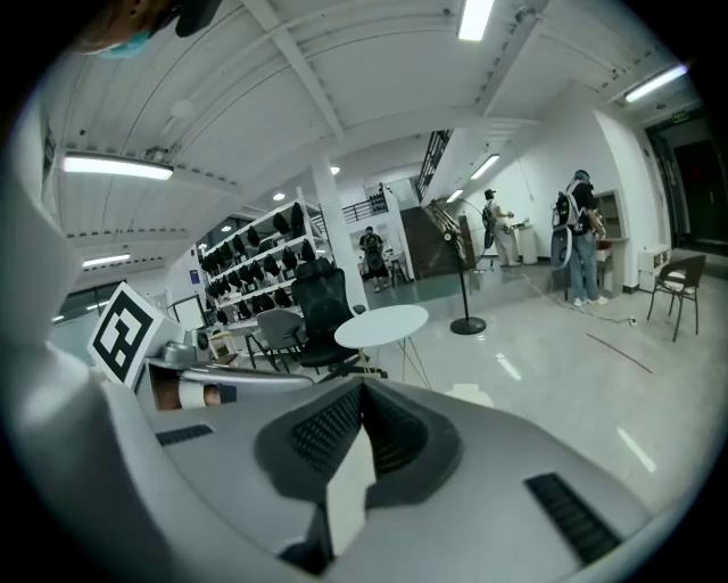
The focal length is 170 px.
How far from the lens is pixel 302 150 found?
195.4 cm

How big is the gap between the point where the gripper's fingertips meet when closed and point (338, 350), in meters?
1.13

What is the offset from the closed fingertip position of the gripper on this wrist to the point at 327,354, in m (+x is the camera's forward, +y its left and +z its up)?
(1.021, 0.277, -0.383)

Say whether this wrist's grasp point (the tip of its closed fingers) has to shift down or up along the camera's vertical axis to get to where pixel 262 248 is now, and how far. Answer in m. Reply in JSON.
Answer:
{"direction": "up", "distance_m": 0.628}

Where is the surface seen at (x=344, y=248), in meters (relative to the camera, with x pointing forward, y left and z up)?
(2.185, 0.314, 0.561)

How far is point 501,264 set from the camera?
314.0cm

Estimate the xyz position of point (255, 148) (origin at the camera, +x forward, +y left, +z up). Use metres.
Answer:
(1.598, 1.471, 1.869)

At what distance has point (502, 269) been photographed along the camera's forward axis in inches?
111.13

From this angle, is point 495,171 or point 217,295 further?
point 495,171

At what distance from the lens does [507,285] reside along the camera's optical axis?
1982 millimetres

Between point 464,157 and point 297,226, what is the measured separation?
12.869ft

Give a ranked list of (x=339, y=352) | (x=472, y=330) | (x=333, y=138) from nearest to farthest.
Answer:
(x=339, y=352) → (x=472, y=330) → (x=333, y=138)

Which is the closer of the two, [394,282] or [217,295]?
[217,295]

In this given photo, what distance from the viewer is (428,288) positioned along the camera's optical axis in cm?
291.8

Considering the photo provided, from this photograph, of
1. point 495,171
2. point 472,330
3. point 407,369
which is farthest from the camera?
point 495,171

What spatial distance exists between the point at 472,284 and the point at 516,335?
4.112 ft

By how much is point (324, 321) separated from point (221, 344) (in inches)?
93.09

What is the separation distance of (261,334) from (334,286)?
2.955 ft

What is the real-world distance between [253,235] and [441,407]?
2324mm

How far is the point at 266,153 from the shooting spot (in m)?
1.77

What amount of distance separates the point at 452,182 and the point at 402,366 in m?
5.35

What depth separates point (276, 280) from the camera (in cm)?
201.6

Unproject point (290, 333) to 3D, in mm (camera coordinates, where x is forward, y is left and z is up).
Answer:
(1190, 576, -308)

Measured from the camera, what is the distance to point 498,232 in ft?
9.40

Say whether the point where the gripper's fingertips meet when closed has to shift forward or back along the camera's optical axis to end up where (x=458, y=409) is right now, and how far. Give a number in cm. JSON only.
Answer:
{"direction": "back", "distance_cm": 2.9}

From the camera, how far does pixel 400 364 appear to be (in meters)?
1.50

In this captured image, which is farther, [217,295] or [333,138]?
[217,295]
